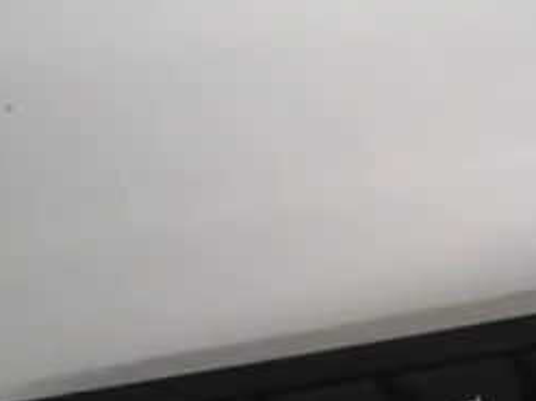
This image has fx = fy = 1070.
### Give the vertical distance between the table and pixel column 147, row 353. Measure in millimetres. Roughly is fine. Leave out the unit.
0

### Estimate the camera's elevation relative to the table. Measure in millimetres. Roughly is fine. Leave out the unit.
166

